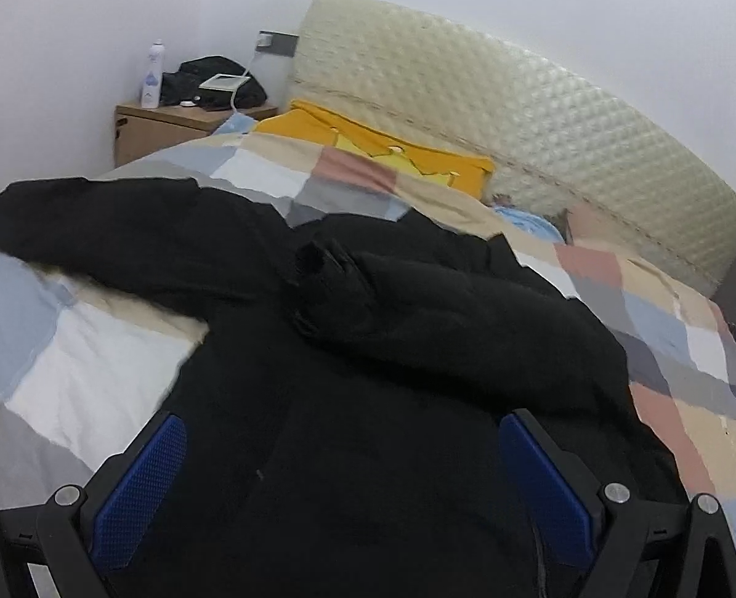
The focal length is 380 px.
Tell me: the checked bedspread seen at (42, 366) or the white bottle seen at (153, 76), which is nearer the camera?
The checked bedspread.
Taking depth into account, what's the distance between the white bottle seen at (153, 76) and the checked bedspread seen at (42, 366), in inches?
39.7 in.
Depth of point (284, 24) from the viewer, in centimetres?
106.3 cm.
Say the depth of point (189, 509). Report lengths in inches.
6.8 in.
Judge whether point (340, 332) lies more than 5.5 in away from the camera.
Yep.
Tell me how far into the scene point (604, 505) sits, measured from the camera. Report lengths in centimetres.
6.3 cm.
